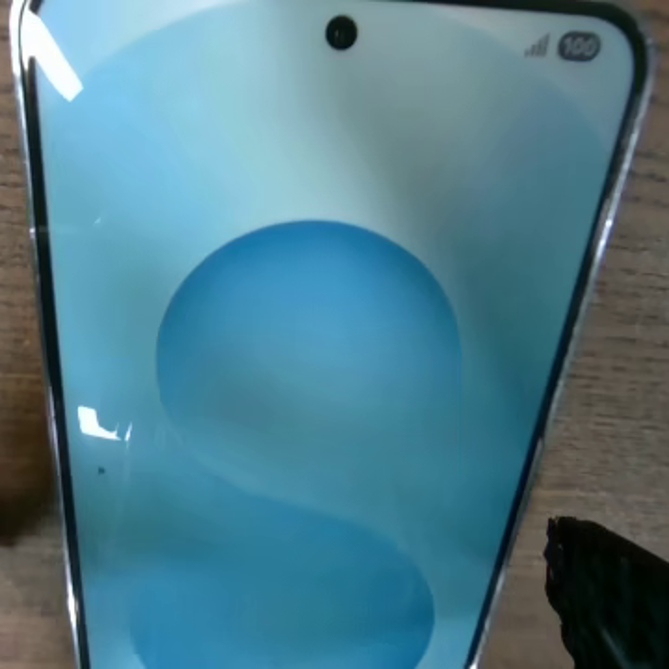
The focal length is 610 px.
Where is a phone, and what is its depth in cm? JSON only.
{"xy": [326, 168], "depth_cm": 7.2}
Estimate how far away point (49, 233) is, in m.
0.073
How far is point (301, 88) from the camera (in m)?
0.068
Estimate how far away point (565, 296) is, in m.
0.081
